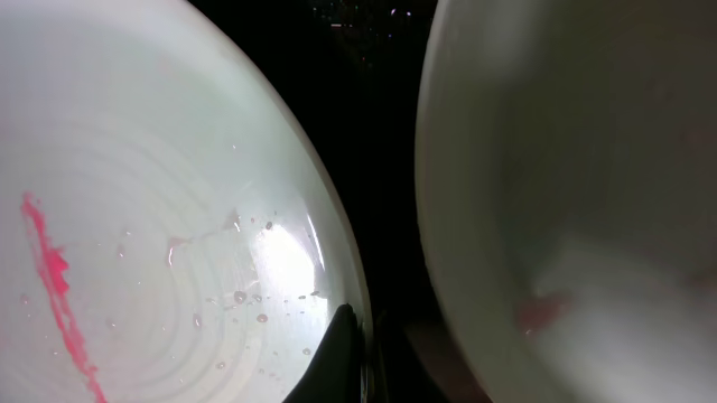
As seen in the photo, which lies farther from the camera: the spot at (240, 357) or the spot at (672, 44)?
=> The spot at (240, 357) is the farther one.
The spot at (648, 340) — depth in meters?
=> Approximately 0.083 meters.
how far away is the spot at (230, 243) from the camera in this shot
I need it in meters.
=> Somewhere near 0.097 meters.
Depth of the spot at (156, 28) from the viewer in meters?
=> The camera is 0.085 meters from the spot at (156, 28).
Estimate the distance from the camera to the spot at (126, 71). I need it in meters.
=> Its depth is about 0.089 meters.
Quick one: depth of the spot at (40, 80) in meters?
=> 0.094 meters, roughly.
